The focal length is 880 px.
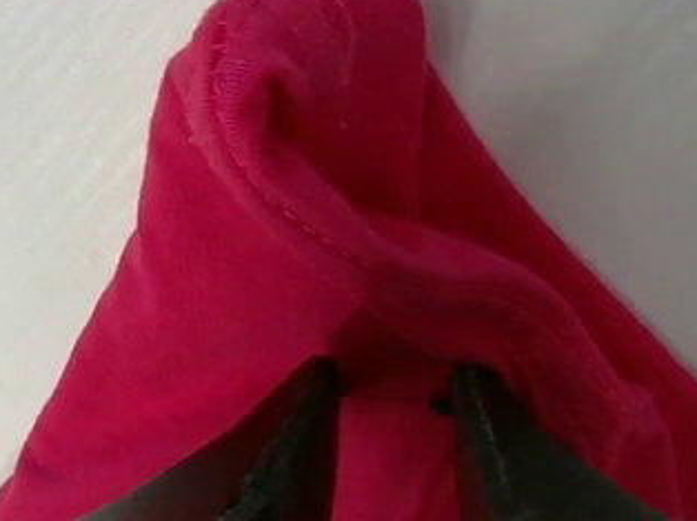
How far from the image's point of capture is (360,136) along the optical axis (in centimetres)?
13.3

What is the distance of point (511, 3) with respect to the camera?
13.0cm

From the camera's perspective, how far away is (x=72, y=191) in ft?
0.541

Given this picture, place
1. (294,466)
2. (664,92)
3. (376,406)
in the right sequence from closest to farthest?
(294,466), (664,92), (376,406)

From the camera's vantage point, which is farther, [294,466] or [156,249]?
[156,249]

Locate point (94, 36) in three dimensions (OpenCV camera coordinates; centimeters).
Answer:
(-4.3, -3.8, 15.4)

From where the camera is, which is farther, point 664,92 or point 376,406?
point 376,406

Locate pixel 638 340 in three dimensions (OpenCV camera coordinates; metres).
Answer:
(0.046, 0.013, 0.135)

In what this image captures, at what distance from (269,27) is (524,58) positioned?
0.126 ft

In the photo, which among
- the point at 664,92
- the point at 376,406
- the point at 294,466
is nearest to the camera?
the point at 294,466

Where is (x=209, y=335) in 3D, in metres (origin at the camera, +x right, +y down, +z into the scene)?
(-0.023, 0.013, 0.152)

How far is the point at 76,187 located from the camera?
0.164m

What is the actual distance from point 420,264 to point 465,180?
16 millimetres

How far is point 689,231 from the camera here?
0.131 meters

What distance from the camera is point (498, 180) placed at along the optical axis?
0.136 metres

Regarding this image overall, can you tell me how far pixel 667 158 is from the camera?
12.9 centimetres

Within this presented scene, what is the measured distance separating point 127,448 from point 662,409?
9.7 centimetres

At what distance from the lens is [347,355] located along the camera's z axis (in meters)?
0.146

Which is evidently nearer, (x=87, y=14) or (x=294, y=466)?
(x=294, y=466)

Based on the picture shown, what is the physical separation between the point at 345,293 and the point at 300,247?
1.1 centimetres

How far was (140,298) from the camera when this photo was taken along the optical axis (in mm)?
155
